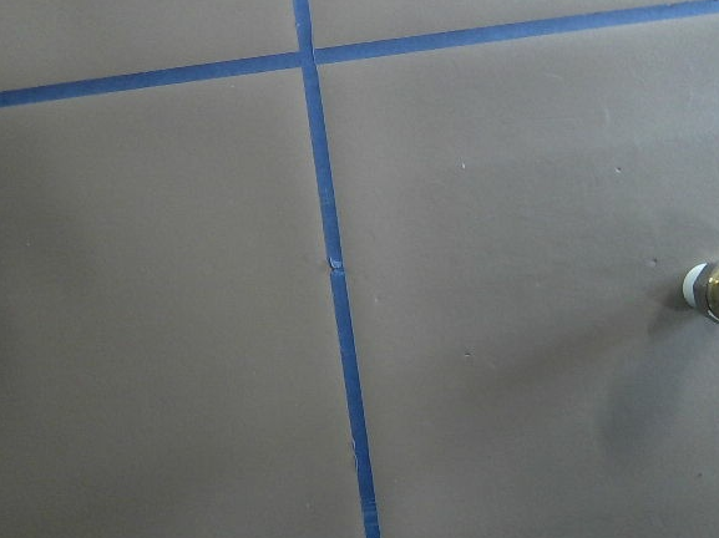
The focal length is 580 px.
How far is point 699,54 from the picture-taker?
0.373 metres

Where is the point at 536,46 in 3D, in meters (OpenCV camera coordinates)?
(0.113, -0.142, 0.372)

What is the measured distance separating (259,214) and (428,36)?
0.156m

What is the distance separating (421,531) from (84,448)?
22.7cm

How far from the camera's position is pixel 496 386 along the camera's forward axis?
14.94 inches

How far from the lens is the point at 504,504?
382 mm

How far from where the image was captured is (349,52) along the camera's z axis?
37.0 cm

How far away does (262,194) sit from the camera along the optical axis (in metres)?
0.372

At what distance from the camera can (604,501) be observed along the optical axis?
1.258ft

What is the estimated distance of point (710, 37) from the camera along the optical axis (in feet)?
1.224

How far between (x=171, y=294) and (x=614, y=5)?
34.0cm

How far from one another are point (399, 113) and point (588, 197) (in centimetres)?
13.4

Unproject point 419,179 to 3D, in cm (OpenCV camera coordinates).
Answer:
(3.8, -5.7, 37.4)

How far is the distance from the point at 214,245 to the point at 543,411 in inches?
9.45

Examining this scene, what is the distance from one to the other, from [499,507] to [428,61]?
294mm

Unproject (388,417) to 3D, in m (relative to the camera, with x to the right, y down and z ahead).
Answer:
(0.019, 0.097, 0.379)

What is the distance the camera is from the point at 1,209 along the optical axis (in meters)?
0.370

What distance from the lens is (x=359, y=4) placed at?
36.9cm
